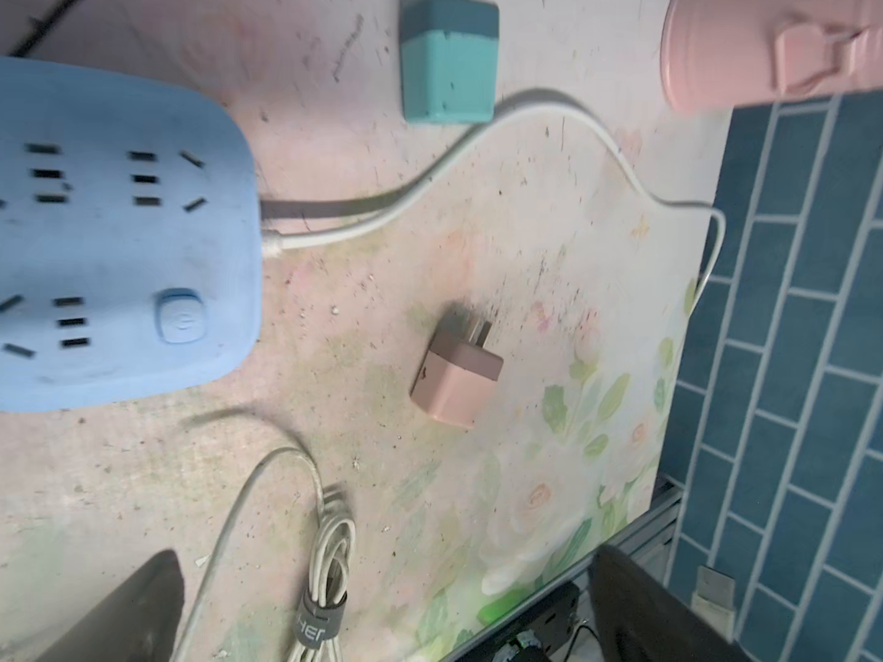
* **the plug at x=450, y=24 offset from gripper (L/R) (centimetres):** right by 2.7
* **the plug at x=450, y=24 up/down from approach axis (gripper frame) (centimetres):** up by 11.3
